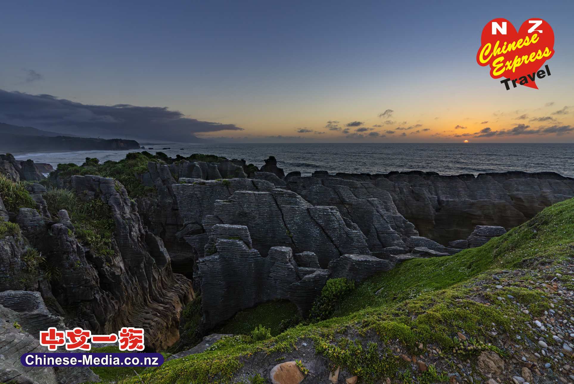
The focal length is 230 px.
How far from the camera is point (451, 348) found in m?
6.34

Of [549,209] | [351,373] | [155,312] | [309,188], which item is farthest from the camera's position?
[309,188]

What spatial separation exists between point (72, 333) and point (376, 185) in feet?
130

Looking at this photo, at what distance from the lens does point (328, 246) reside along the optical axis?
19594 mm

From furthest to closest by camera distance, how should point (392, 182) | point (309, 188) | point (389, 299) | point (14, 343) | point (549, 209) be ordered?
point (392, 182), point (309, 188), point (549, 209), point (389, 299), point (14, 343)

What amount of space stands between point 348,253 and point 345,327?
11.9 meters

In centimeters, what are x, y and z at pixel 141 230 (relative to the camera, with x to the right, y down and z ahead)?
(-1576, 421, 2448)

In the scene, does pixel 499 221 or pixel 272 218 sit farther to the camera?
pixel 499 221

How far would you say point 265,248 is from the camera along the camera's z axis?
20266 millimetres

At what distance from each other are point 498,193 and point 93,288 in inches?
2181

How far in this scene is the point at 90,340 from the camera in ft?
41.4

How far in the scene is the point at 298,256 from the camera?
17859 mm

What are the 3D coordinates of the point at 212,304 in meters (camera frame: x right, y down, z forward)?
(-5.76, 8.70, 17.53)

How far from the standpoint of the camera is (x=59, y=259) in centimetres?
1555

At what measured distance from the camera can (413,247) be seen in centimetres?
2031

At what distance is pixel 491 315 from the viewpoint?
6.82 metres

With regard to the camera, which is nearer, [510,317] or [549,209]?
[510,317]

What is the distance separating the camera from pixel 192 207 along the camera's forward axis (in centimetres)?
2480

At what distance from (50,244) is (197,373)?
1635 cm

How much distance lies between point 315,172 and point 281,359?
4253 cm

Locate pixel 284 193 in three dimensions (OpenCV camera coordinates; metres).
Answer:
(-0.25, 0.10, 20.78)

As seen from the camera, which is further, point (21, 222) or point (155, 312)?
point (155, 312)

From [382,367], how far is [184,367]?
6.14 m
